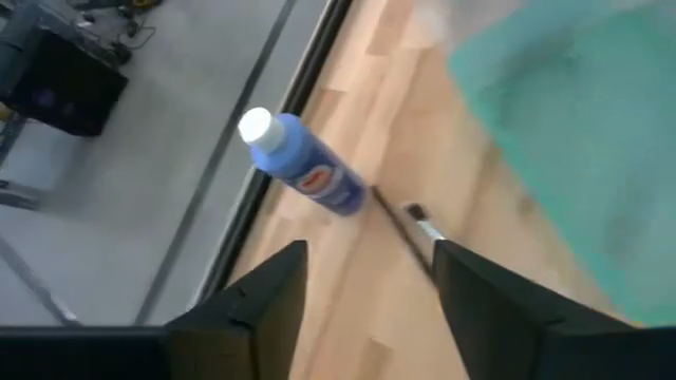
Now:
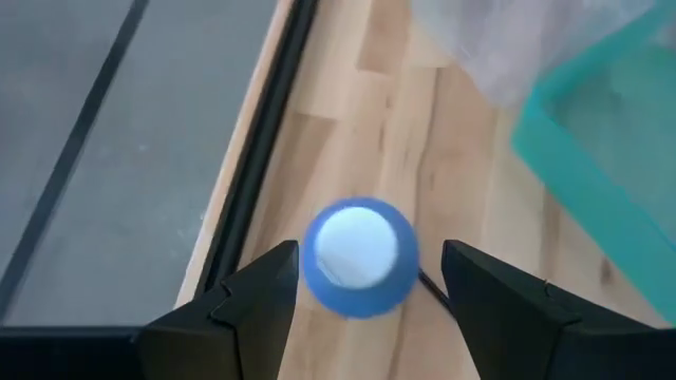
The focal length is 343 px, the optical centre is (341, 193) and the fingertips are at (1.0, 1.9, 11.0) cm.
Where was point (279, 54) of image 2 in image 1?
[314, 45]
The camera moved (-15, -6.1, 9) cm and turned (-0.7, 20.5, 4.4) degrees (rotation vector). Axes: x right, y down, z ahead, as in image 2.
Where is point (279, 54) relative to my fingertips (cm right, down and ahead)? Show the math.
In image 1: (314, 45)
Lens distortion: small
Without the rotation = (314, 45) rotated by (0.7, -20.5, -4.4) degrees = (167, 32)
Shift in x = 167 - 279 = -112 px
Pixels from centre = 167 - 341 = -174 px
Depth = (focal length * move right - pixels from centre * move ahead) / shift = (343 * (-15) - (-174) * 9) / (-112) = (-5145 - (-1566)) / (-112) = -3579 / (-112) = 32.0 cm
Right of the camera = (x - centre x) * depth / focal length = (279 - 341) * 32.0 / 343 = -5.8 cm
Down from the camera = (y - centre y) * depth / focal length = (54 - 193) * 32.0 / 343 = -13.0 cm
From the fingertips = (right, down, depth) - fingertips = (-5.8, -13.0, 32.0) - (1.0, 1.9, 11.0) = (-6.8, -14.9, 21.0) cm
If I closed now, would that point be between the fingertips? no
